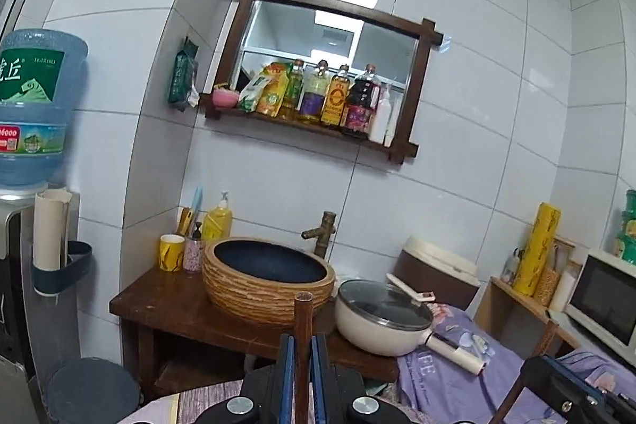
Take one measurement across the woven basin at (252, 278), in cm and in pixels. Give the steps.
Real size ≈ 34.4 cm
Edges: (202, 266), (328, 297)
Apparent size = √((328 - 202)² + (297 - 266)²) = 130 px
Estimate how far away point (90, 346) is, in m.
0.877
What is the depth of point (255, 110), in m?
0.975
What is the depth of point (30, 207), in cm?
52.7
